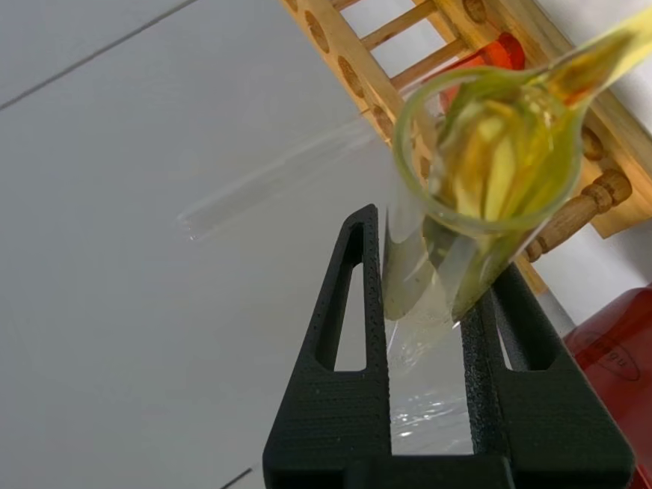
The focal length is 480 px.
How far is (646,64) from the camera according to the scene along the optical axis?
17.4 cm

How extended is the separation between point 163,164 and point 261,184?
93 millimetres

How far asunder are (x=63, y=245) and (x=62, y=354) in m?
0.095

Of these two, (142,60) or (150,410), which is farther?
(142,60)

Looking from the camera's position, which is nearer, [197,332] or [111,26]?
[197,332]

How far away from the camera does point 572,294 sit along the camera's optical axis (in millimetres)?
359

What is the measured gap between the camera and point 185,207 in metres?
0.447

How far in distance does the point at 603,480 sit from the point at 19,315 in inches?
19.33

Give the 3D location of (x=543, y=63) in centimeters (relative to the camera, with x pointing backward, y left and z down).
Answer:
(-20.8, -9.9, -8.2)

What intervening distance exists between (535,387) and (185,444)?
398 mm

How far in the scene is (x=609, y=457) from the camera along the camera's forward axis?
0.210 feet

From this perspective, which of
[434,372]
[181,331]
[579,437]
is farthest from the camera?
[181,331]

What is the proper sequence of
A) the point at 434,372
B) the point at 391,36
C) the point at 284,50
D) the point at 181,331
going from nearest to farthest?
the point at 391,36
the point at 434,372
the point at 181,331
the point at 284,50

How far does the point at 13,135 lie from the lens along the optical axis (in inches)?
18.70

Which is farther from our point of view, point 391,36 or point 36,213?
point 36,213

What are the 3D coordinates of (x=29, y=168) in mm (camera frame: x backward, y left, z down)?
(-468, 270, -70)

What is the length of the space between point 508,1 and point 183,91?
33.6 cm

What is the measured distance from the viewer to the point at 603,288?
1.010 ft

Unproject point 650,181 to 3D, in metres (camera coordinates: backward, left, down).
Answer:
(-0.190, -0.138, -0.027)

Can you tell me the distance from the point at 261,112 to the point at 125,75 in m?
0.137

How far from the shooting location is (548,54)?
0.670 ft

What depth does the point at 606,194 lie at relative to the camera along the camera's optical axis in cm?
20.4

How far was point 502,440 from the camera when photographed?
0.230 ft
